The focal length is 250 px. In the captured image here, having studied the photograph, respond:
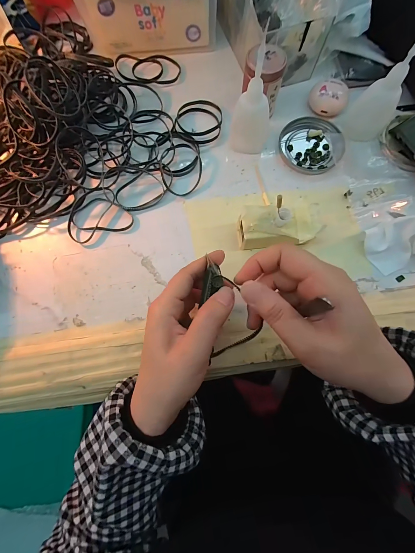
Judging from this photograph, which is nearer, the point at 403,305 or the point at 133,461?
the point at 133,461

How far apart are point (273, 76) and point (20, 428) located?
65.8 cm

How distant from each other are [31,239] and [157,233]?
15.1 cm

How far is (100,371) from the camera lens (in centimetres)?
25.1

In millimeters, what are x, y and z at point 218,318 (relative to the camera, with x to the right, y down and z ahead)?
(8, 30, 175)

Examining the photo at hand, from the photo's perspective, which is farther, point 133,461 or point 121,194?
point 121,194

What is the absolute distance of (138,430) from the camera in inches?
7.39

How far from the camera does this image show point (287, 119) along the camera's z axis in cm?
32.3

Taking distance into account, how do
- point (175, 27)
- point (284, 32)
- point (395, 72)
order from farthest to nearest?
1. point (175, 27)
2. point (284, 32)
3. point (395, 72)

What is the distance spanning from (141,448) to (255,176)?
11.81 inches

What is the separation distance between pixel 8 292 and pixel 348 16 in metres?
0.53

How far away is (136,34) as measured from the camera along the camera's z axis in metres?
0.34

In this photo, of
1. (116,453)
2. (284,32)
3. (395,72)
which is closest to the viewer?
(116,453)

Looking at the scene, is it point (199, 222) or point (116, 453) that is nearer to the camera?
point (116, 453)

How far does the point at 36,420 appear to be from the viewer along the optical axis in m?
0.45

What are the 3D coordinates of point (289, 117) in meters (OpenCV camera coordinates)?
(0.108, -0.209, 0.324)

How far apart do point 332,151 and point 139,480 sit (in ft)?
1.32

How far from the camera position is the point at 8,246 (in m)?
0.29

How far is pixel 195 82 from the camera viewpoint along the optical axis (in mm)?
351

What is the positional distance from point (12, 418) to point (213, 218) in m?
0.50

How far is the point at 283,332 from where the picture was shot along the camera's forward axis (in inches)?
6.45

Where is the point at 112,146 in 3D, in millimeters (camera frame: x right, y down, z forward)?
(-126, -171, 327)

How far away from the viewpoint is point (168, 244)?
291 mm
